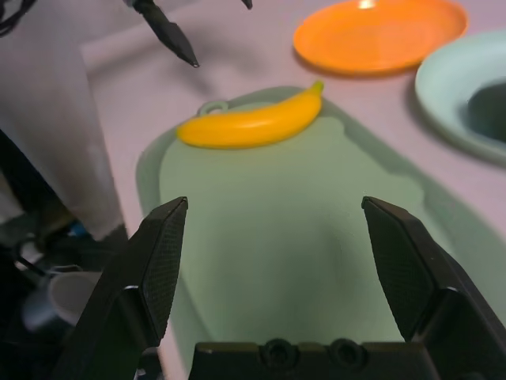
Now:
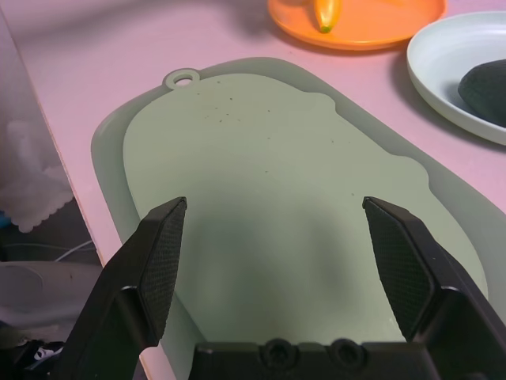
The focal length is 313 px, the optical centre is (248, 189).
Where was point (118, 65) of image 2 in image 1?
[165, 98]
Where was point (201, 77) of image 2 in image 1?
[229, 107]
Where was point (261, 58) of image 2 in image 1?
[283, 87]
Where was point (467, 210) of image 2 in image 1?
[457, 226]
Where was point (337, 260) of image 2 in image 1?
[322, 267]
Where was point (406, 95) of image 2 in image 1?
[415, 116]
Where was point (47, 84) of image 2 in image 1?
[109, 116]
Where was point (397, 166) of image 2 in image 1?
[393, 184]
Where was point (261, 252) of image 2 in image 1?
[258, 257]
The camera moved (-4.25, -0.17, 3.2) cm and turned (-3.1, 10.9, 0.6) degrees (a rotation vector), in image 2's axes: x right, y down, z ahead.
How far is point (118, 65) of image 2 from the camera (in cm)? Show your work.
Same point in image 1: (165, 98)
Lens distortion: small
With the camera's turn undone = (165, 98) rotated by (3.1, -10.9, -0.6) degrees = (94, 73)
Shift in x = 94 - 118 = -24 px
Pixels from centre = 94 - 248 = -154 px
Depth = (focal length * move right - pixels from centre * move ahead) / shift = (313 * (-4.25) - (-154) * 3.2) / (-24) = (-1330.25 - (-492.8)) / (-24) = -837.45 / (-24) = 34.9 cm
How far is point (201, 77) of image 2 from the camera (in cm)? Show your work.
Same point in image 1: (229, 107)
Lens distortion: small
With the camera's turn undone = (229, 107) rotated by (3.1, -10.9, -0.6) degrees = (166, 86)
Shift in x = 166 - 201 = -35 px
Pixels from centre = 166 - 248 = -82 px
Depth = (focal length * move right - pixels from centre * move ahead) / shift = (313 * (-4.25) - (-82) * 3.2) / (-35) = (-1330.25 - (-262.4)) / (-35) = -1067.85 / (-35) = 30.5 cm
